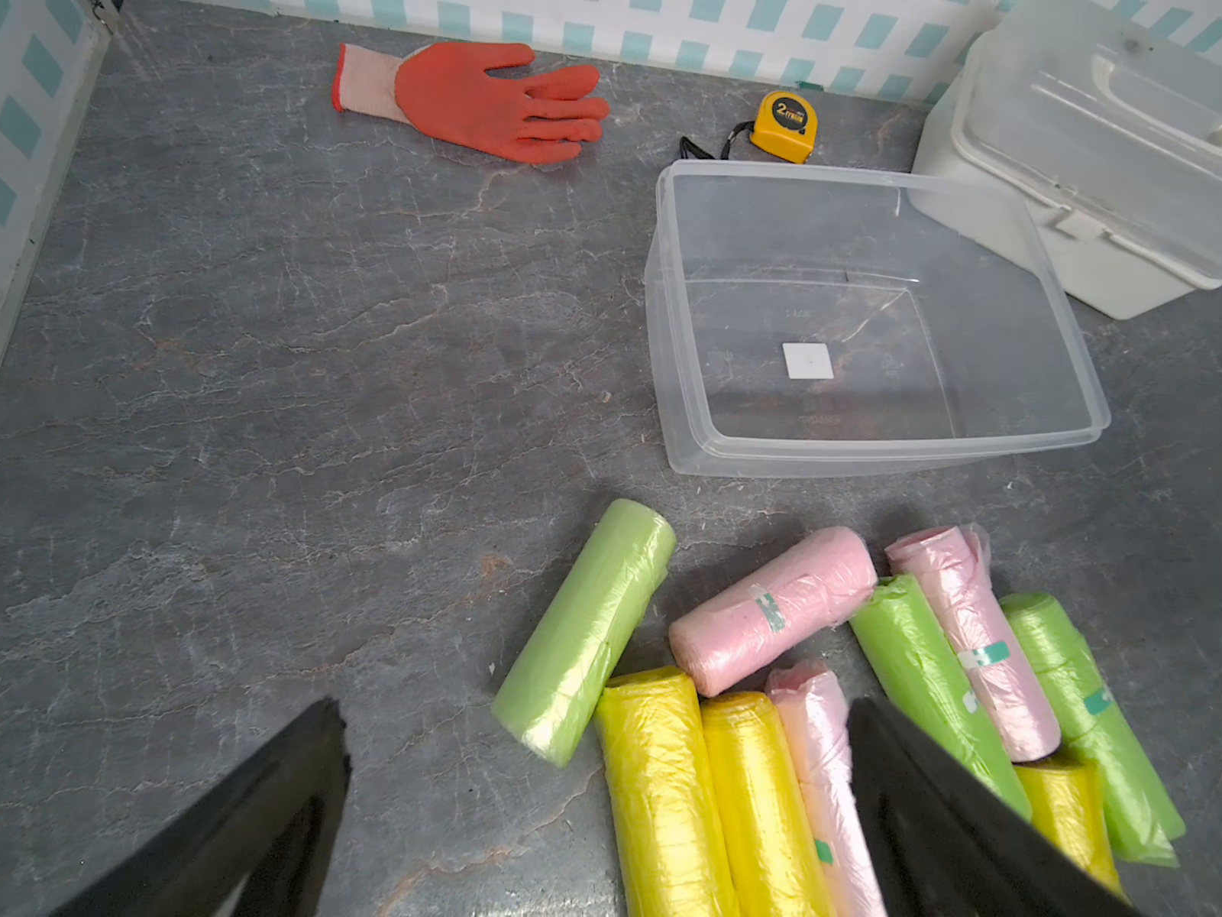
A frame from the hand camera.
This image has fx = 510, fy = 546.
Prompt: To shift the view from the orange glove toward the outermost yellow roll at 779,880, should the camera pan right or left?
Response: right

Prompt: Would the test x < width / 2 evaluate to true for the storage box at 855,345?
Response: no

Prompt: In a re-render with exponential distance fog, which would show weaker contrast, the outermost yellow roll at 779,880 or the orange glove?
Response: the orange glove

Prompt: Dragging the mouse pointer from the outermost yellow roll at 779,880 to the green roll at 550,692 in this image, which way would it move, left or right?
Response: left

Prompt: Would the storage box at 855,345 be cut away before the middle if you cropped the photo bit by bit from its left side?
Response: no

